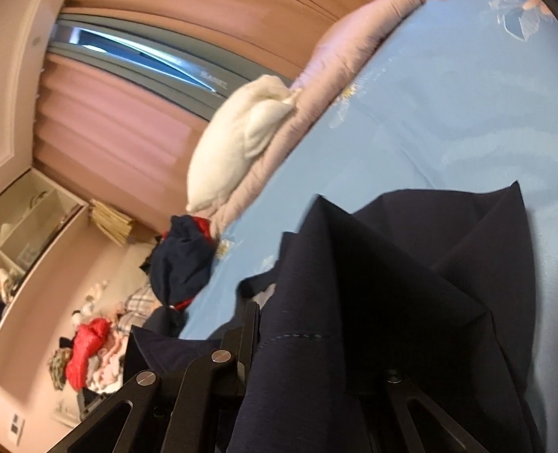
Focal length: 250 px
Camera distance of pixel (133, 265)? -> Looking through the camera, pixel (133, 265) is about 148 cm away.
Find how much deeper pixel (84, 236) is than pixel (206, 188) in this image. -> With pixel (206, 188) set to zero depth, pixel (84, 236) sits at 73 cm.
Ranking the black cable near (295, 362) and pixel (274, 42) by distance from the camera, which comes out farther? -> The camera can't see the black cable from here.
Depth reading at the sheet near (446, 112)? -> Measured from the camera, the sheet near (446, 112) is 17 cm away.
